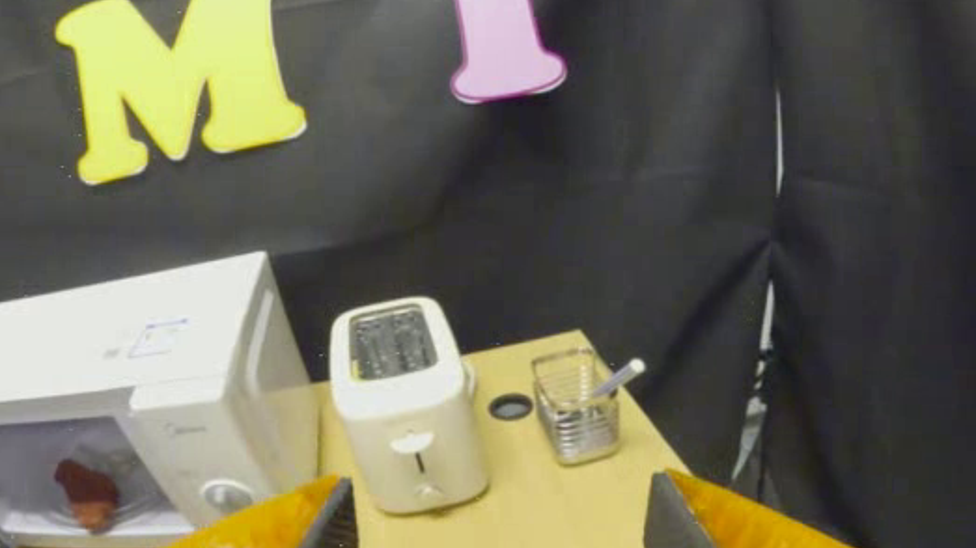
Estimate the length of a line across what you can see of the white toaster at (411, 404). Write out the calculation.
Real size ≈ 12.3 cm
Opposite edges: (339, 417), (473, 394)
Size in pixels = √((473 − 339)² + (417 − 394)²) = 136 px
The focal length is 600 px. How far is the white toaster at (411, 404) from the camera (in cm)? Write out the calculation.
Distance from the camera = focal length × real size / size in pixels = 600 × 12.3 / 136 = 54.3 cm
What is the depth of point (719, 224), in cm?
97.5
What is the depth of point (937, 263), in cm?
66.4
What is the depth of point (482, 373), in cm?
79.8
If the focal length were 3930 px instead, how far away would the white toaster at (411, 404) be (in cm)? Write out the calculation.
Distance from the camera = focal length × real size / size in pixels = 3930 × 12.3 / 136 = 355.4 cm
